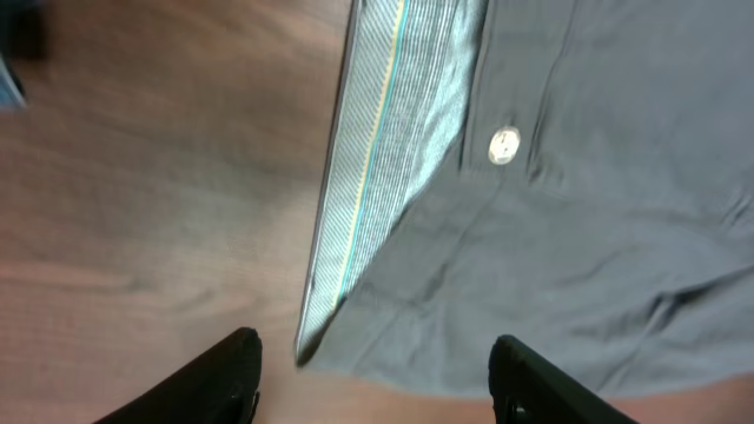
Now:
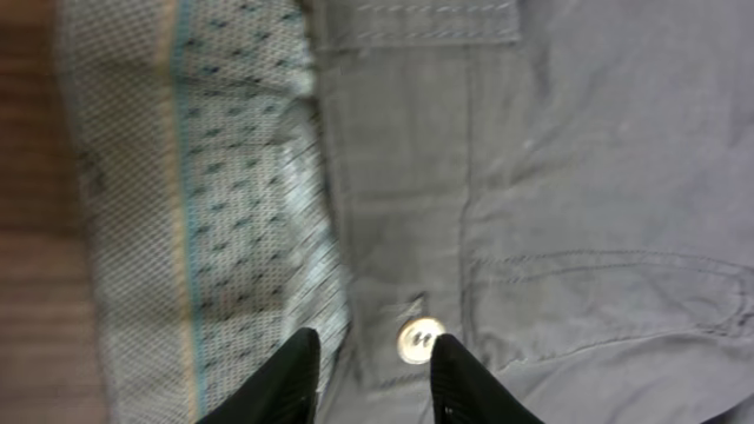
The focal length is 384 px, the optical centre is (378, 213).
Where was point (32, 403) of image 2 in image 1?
[296, 124]
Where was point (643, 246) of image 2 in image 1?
[673, 140]
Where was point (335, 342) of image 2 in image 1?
[449, 139]
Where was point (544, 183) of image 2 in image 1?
[612, 70]
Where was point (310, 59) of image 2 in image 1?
out of view
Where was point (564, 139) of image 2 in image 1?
[637, 40]
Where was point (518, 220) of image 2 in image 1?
[585, 93]
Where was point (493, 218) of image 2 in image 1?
[568, 86]
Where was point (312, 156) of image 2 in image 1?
[470, 14]
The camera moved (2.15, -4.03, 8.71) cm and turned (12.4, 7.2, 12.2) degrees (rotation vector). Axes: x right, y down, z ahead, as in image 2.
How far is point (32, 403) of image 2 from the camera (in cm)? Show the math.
In image 1: (296, 124)
Lens distortion: small
Without the rotation = (296, 124) rotated by (-12.4, -7.2, -12.2) degrees = (238, 231)
Parallax in x = 238 - 32 = 206 px
Pixels from centre = 238 - 378 = -140 px
Depth = (focal length * move right - pixels from centre * move ahead) / parallax = (384 * 2.15 - (-140) * 8.71) / 206 = (825.6 - (-1219.4)) / 206 = 2045 / 206 = 9.9 cm
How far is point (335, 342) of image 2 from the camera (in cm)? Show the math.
In image 1: (449, 139)
Lens distortion: small
Without the rotation = (449, 139) rotated by (-12.4, -7.2, -12.2) degrees = (391, 215)
Parallax in y = 215 - 342 = -127 px
Pixels from centre = 215 - 213 = 2 px
Depth = (focal length * move down - pixels from centre * move ahead) / parallax = (384 * (-4.03) - 2 * 8.71) / (-127) = (-1547.52 - 17.42) / (-127) = -1564.94 / (-127) = 12.3 cm
